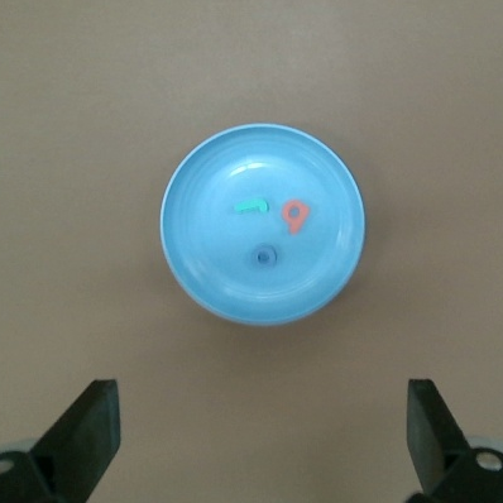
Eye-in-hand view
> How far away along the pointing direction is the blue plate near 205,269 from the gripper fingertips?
32.4 cm in the pointing direction.
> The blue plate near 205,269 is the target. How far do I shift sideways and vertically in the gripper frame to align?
Go 8.1 cm left and 3.1 cm down.
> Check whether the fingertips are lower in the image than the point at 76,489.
No.
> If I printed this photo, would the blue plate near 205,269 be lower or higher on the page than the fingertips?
In the photo, the blue plate near 205,269 appears higher than the fingertips.
